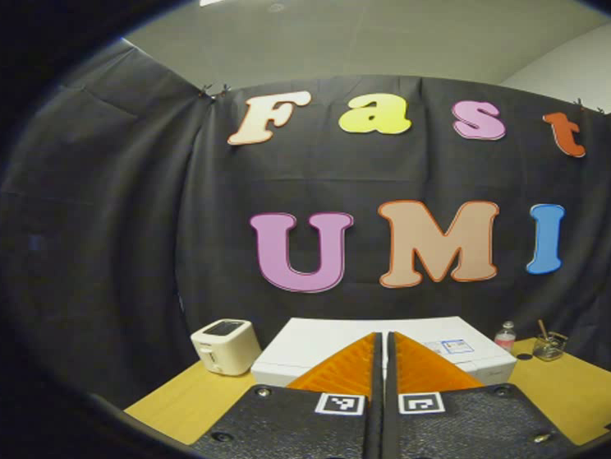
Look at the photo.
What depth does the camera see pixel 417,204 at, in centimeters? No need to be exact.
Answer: 59 centimeters
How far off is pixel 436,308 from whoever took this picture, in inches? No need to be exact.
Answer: 23 inches
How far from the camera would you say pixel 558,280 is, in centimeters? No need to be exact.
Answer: 46 centimeters
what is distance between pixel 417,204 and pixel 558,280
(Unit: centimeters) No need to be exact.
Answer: 50 centimeters
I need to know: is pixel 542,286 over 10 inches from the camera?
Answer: Yes
